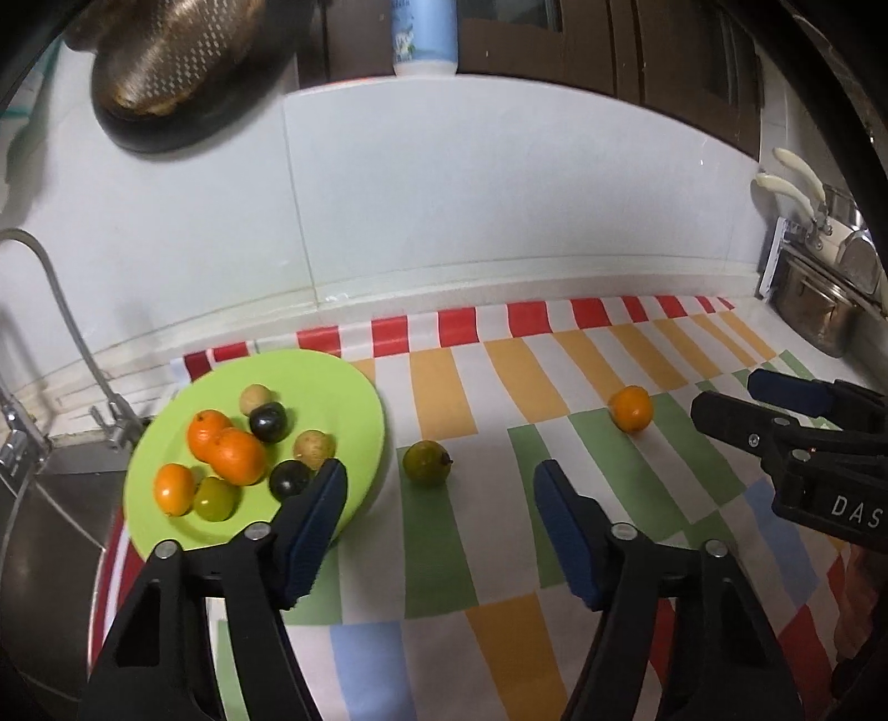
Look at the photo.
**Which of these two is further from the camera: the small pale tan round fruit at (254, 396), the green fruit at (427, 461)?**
the small pale tan round fruit

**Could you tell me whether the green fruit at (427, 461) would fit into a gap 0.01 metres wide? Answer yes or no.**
no

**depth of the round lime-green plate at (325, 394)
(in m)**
0.254 metres

